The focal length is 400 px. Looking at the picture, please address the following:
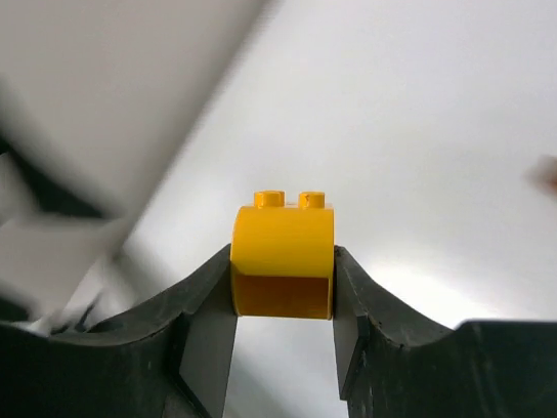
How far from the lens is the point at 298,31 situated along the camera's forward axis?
0.709m

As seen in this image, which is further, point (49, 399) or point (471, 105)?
point (471, 105)

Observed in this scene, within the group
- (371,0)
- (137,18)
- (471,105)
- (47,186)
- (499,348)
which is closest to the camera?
(499,348)

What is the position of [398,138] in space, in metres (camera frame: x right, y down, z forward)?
(0.146, -0.085, 0.480)

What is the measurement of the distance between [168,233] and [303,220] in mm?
605

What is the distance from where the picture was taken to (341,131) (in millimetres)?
544

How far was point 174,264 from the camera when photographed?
2.167ft

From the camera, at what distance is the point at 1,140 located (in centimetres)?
27.8

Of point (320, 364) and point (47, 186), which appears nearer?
point (47, 186)

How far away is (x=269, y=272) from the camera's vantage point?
13.1 cm

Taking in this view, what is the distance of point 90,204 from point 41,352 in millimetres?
270

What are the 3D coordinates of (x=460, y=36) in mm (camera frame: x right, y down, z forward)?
(227, -216, 484)

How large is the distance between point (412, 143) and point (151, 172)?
1.839ft

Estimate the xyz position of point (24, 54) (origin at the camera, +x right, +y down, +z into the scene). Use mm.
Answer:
(-407, -247, 657)

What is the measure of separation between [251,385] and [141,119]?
55.3 centimetres

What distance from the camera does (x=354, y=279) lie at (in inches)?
4.18

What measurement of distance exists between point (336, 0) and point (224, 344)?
69.4 centimetres

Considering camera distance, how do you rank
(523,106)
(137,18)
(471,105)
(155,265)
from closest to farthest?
1. (523,106)
2. (471,105)
3. (155,265)
4. (137,18)

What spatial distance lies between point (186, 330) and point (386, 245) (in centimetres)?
38.1

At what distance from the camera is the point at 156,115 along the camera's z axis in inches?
32.02

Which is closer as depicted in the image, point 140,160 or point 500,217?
point 500,217

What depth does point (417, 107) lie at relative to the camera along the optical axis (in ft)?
1.585

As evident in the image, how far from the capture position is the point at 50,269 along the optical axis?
0.772 meters
